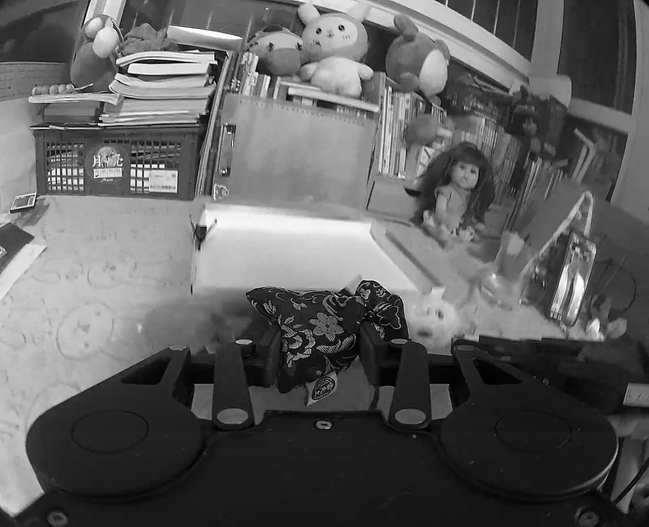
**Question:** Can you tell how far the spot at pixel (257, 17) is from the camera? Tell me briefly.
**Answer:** Close to 60.7 cm.

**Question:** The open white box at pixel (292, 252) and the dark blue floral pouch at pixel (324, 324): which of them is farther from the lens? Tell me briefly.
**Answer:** The more distant is the open white box.

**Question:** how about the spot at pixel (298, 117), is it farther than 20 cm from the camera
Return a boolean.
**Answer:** true

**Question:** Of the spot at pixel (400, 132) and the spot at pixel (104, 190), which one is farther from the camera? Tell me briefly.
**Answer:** I'd go with the spot at pixel (400, 132).

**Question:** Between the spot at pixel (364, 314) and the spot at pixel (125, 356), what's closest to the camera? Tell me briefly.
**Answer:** The spot at pixel (364, 314) is closer to the camera.

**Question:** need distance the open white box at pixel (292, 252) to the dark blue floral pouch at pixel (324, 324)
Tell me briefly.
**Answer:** Estimated: 29.0 cm.

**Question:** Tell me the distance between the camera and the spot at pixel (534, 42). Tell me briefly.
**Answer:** About 72.0 cm from the camera.

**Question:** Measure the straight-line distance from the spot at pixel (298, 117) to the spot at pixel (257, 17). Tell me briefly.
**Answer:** About 39.1 cm apart.

